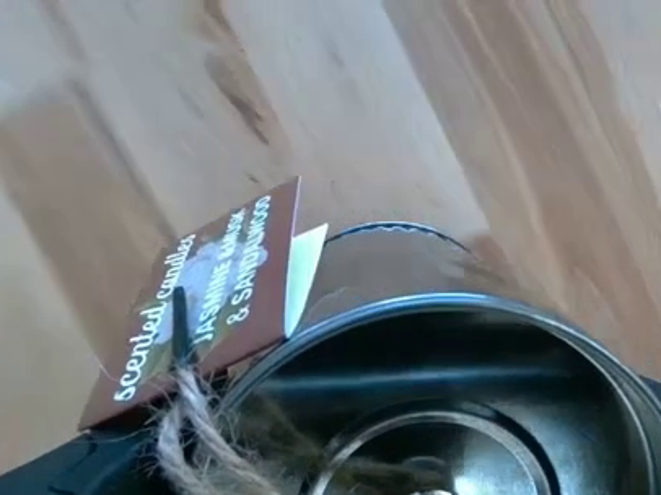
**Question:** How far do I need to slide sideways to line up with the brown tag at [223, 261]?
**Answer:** left by 3.5 cm

